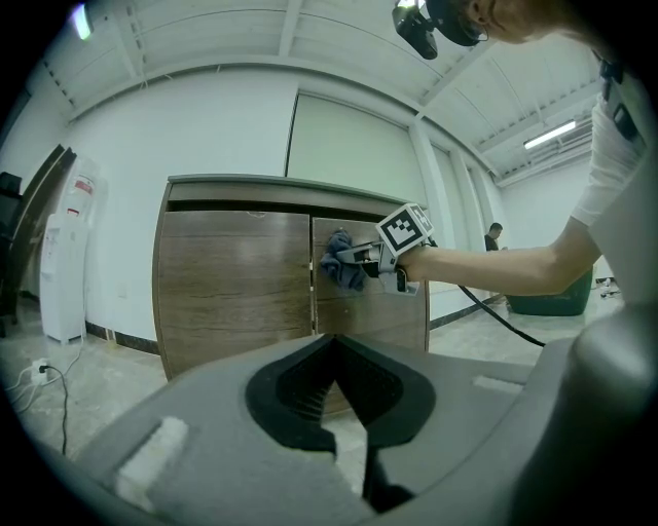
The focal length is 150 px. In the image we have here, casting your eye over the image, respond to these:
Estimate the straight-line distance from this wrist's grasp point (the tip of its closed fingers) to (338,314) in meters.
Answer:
0.259

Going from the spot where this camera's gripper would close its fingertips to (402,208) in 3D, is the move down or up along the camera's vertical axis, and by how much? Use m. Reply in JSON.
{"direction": "up", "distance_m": 0.139}

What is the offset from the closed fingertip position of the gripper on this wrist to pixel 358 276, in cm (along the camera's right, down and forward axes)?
(5.4, -1.8, 21.9)

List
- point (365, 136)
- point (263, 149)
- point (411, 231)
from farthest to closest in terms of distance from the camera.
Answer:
point (365, 136) → point (263, 149) → point (411, 231)

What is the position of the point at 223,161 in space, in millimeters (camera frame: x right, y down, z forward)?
(-687, -642, 786)

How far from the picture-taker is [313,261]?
0.354m

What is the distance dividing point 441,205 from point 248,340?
189.6cm

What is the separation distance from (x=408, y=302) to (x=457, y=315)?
136.2 centimetres

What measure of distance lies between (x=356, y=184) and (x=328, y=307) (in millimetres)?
1194

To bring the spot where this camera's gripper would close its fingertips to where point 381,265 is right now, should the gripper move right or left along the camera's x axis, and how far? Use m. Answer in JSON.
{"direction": "right", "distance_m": 0.085}

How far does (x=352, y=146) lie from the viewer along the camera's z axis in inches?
50.00

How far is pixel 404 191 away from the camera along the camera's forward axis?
1.407 m

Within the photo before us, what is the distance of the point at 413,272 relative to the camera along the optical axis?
0.858ft

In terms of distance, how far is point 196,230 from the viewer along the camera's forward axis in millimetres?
275

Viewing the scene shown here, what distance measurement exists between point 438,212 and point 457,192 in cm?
95.9

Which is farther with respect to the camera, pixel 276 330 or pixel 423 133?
pixel 423 133

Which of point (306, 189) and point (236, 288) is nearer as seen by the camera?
point (236, 288)

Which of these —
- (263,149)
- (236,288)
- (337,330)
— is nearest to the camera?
(236,288)

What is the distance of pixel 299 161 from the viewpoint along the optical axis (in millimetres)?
1104

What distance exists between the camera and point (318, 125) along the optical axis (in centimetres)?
118.6

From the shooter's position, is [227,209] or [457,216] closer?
[227,209]

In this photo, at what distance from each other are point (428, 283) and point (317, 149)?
132.1 centimetres

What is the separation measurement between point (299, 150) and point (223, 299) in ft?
4.254

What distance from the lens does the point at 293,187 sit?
35.5 centimetres

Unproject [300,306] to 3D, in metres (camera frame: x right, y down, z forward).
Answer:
(-0.064, 0.104, 0.334)

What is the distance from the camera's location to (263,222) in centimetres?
32.8

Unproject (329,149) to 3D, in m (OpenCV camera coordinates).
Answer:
(0.000, -0.983, 1.194)
